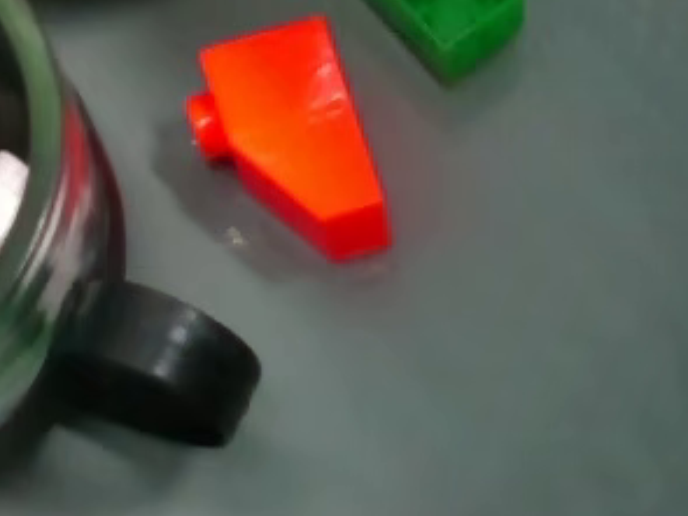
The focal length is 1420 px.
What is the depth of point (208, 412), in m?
0.176
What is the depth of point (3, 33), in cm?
17.6
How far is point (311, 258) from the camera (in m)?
0.212
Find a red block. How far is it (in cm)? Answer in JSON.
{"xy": [276, 115], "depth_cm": 20.5}
